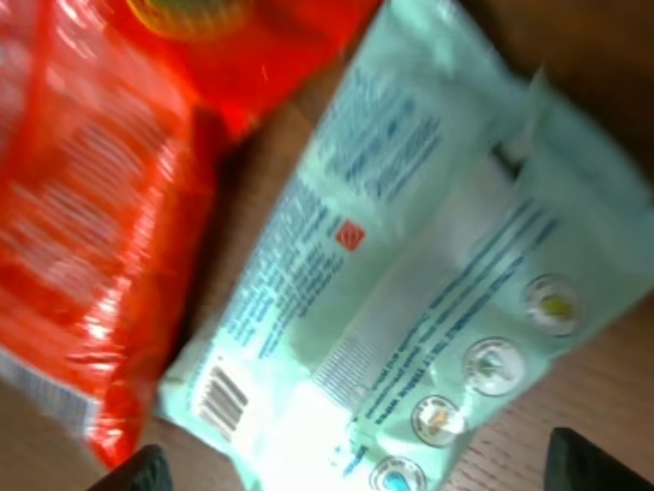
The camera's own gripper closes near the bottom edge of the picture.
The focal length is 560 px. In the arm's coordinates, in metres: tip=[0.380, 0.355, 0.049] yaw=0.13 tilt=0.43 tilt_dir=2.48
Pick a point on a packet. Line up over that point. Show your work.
Packet: pixel (88, 81)
Spot straight below the gripper: (384, 427)
Offset right in the image ≈ -0.066 m
Offset up in the image ≈ 0.074 m
Image right, in the arm's axes = (cos(yaw), sin(yaw)) = (cos(0.13), sin(0.13)) = (0.992, 0.130)
Image up, in the arm's axes = (-sin(yaw), cos(yaw)) = (-0.130, 0.992)
Move = offset right × image right + offset up × image up = -0.066 × (0.992, 0.130) + 0.074 × (-0.130, 0.992) = (-0.075, 0.065) m
Goal = tip + move = (0.380, 0.355) + (-0.075, 0.065) = (0.305, 0.420) m
Distance to move = √((-0.075)² + 0.065²) = 0.099 m
Lined up before moving (within 0.02 m)? 0.099 ≥ 0.02, so no
